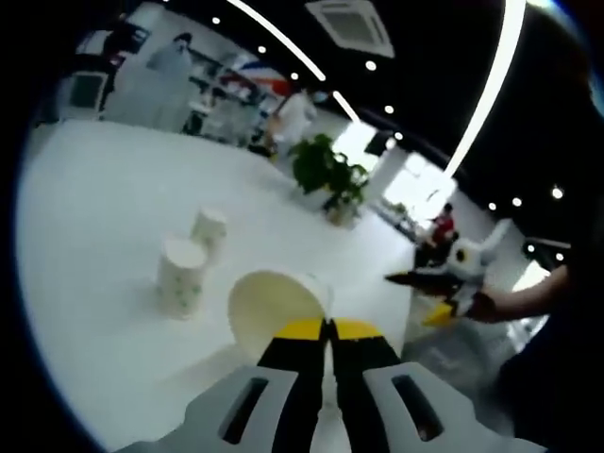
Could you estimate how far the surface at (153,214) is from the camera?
Roughly 27.4 centimetres.
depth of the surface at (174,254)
Approximately 16.2 centimetres.
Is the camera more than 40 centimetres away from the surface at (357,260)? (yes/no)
Yes.
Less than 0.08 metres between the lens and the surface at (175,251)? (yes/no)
No.
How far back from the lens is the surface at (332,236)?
Around 72.8 centimetres.
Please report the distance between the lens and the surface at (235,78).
Around 344.4 centimetres.
